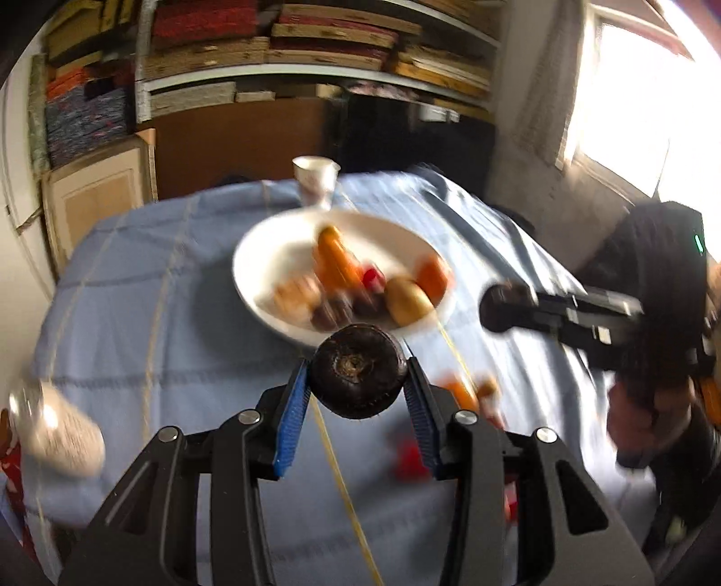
What's the spatial distance between the paper cup at x=316, y=173 and the blue cloth at x=148, y=310?
They're about 331mm apart.
Out of the white oval dish and the paper cup at x=316, y=173, which is closer in?
The white oval dish is closest.
Please check if the dark round fruit at x=359, y=369's width goes beyond 80mm.
No
What's the distance from my viewpoint to the blue cloth at x=148, y=310?
The depth is 261mm.
